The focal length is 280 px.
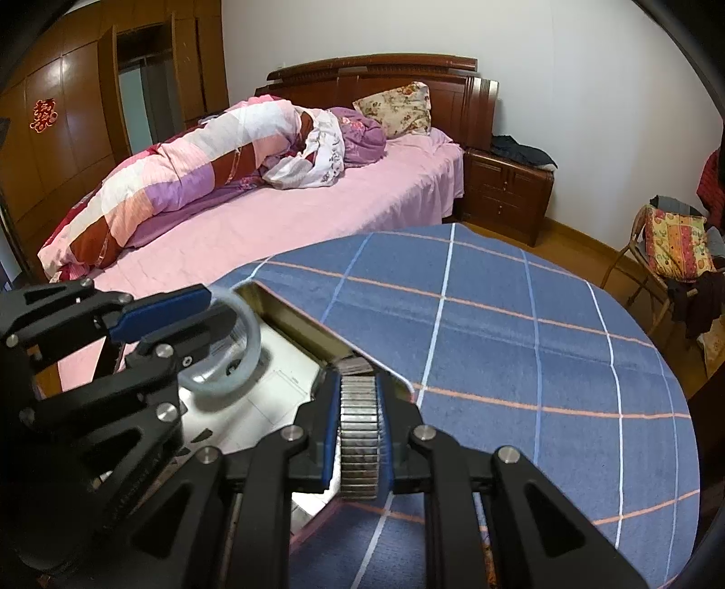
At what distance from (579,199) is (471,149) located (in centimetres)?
84.7

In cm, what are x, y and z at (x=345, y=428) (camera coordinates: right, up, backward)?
(-0.3, -4.6, -10.0)

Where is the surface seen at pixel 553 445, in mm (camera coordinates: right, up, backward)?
(138, -93, -137)

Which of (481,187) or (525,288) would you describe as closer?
(525,288)

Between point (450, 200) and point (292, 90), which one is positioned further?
point (292, 90)

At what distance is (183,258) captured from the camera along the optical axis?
576mm

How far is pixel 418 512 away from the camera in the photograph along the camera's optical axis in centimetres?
12.4

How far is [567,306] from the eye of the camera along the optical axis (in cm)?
22.0

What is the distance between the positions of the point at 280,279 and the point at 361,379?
0.562 feet

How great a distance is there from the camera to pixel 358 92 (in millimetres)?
1463

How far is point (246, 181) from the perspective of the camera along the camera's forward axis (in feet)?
2.734

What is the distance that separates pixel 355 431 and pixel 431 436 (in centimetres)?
3.5

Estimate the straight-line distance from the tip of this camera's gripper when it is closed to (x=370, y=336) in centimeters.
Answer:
8.7

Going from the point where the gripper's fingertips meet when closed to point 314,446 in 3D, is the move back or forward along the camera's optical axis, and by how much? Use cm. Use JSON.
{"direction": "back", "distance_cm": 5.5}

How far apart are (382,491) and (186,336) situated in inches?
5.18

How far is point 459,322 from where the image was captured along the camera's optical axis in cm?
21.7

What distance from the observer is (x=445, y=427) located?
160 millimetres

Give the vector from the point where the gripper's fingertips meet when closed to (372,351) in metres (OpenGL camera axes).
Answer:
(0.013, 0.005, -0.076)

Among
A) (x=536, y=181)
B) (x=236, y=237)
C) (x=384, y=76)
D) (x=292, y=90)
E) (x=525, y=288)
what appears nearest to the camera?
(x=525, y=288)

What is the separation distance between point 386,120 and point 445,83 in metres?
0.471

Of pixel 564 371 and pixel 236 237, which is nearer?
pixel 564 371

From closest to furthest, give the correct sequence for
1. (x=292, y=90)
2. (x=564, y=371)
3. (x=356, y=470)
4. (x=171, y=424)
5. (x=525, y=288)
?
1. (x=171, y=424)
2. (x=356, y=470)
3. (x=564, y=371)
4. (x=525, y=288)
5. (x=292, y=90)

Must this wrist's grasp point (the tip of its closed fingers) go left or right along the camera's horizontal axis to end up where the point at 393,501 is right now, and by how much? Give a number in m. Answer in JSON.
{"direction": "right", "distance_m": 0.022}

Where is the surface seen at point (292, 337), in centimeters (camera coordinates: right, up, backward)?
(-4.6, -2.0, -20.3)

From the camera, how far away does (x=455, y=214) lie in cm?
153.2

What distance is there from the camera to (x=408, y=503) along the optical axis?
0.128 meters

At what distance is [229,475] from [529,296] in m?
0.274
